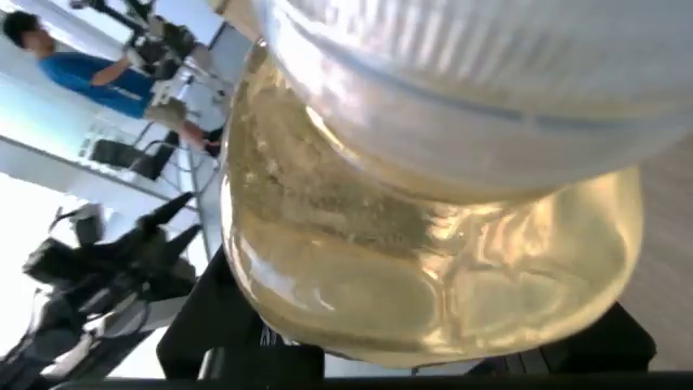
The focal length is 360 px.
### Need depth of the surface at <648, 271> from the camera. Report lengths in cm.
Around 31 centimetres

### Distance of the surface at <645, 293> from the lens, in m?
Around 0.30 metres

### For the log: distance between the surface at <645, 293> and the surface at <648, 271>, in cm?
Around 2 centimetres

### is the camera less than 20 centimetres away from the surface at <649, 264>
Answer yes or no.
No

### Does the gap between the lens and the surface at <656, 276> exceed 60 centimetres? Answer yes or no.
No

